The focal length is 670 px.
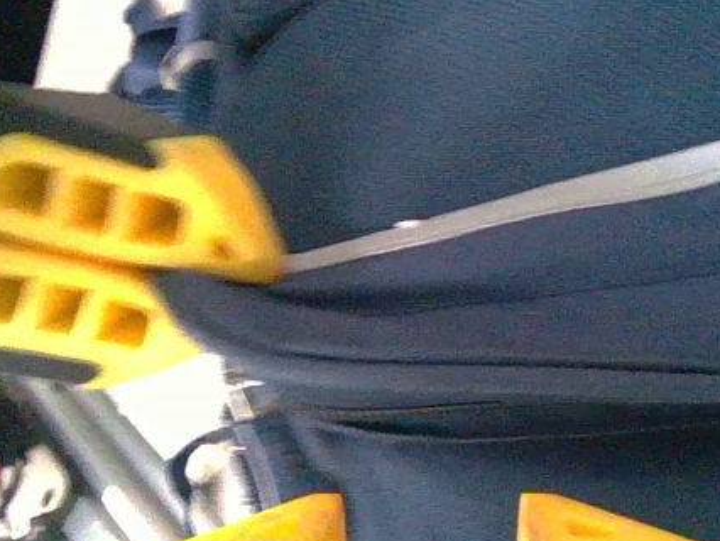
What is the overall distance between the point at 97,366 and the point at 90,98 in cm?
5.7

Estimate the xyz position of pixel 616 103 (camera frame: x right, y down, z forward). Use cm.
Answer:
(5.6, -3.6, 14.0)

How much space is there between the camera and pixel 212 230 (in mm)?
142

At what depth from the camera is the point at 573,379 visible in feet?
0.375

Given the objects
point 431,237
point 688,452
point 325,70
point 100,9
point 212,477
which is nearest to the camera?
point 688,452

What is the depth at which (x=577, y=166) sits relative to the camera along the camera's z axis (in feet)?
0.466

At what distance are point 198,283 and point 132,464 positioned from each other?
247mm

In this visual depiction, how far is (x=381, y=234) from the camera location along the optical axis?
0.164 m

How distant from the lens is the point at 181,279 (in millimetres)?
142

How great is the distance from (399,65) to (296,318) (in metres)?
0.081

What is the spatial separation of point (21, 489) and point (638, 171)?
1.251ft

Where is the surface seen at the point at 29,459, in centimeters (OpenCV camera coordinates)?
(-18.4, 10.6, 39.0)

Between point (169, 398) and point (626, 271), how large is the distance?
27.1cm

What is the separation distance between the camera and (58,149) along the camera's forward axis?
5.09 inches

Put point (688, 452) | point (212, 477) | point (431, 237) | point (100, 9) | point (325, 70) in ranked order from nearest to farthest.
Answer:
point (688, 452)
point (431, 237)
point (325, 70)
point (212, 477)
point (100, 9)

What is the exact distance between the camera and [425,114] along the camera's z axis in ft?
0.553

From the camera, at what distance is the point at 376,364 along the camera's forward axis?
0.396 feet

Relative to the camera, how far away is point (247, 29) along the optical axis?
9.11 inches

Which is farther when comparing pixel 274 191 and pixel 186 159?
pixel 274 191

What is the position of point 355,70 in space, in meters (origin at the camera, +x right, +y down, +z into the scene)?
(-0.001, -0.056, 0.188)

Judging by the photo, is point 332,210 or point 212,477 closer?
point 332,210

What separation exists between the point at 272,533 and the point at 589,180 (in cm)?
9.9

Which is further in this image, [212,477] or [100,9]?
[100,9]
